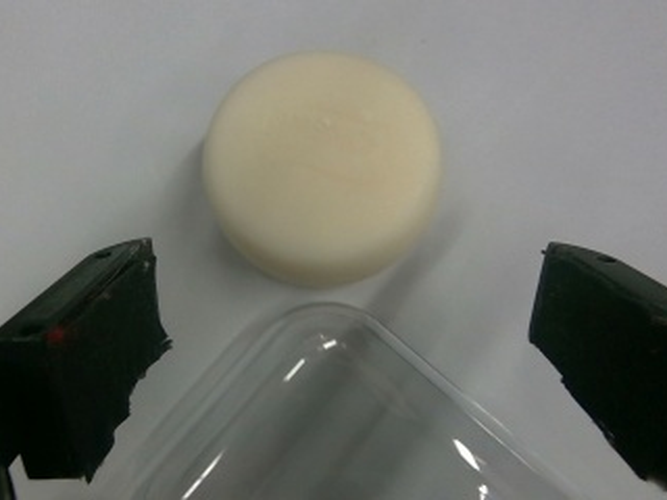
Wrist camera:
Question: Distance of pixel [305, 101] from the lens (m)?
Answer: Approximately 0.12 m

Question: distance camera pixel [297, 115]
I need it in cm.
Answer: Approximately 12 cm

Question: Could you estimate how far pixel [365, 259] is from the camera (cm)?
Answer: Approximately 12 cm

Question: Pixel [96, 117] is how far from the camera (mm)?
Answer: Approximately 160 mm

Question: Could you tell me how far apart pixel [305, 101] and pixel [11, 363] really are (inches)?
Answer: Approximately 4 in

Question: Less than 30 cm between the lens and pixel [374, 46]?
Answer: Yes

